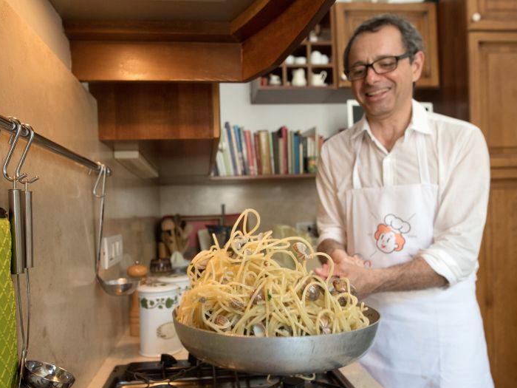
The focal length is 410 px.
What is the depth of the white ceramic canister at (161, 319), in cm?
107.7
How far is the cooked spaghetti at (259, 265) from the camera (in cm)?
62.1
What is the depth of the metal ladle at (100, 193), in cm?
96.3
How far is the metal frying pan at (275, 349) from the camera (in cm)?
48.7
